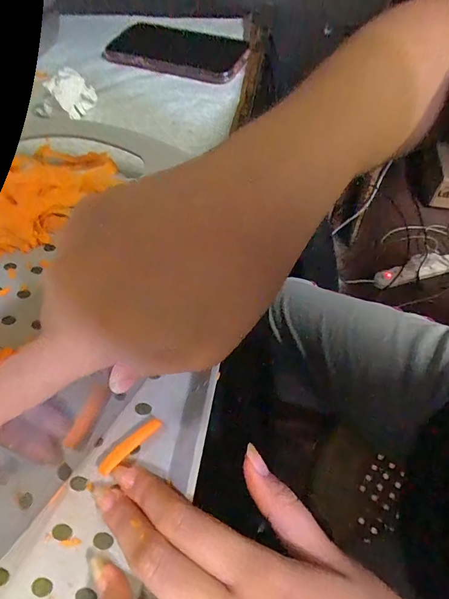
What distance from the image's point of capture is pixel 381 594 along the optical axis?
0.15 metres

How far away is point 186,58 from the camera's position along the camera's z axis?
1.374 ft

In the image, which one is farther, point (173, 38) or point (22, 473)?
point (173, 38)

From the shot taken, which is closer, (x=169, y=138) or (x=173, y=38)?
(x=169, y=138)

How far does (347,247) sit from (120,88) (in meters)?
0.94

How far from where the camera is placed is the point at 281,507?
176 millimetres

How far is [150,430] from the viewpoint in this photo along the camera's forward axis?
20.6 cm

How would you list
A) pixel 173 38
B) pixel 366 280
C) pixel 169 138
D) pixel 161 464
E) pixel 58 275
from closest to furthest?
pixel 58 275 < pixel 161 464 < pixel 169 138 < pixel 173 38 < pixel 366 280

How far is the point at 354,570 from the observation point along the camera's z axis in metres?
0.16

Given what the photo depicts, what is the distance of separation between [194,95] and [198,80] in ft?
0.08

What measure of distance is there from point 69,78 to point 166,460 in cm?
34.5

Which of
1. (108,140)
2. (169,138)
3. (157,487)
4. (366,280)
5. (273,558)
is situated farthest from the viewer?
(366,280)

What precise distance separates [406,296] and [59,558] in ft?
3.85

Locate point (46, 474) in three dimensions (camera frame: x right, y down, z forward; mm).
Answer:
(-90, 89, 193)

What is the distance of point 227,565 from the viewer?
0.15 meters

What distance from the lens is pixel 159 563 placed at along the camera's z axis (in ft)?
0.48

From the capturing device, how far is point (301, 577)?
0.489 feet

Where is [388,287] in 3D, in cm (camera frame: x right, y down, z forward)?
(49.9, -3.8, 115.7)

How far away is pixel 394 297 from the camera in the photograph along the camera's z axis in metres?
1.17

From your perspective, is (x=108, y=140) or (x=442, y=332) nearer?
(x=108, y=140)

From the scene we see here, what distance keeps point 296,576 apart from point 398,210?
48.90 inches

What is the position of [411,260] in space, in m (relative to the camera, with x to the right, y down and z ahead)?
(0.555, -0.116, 1.133)

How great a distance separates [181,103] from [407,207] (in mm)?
1024
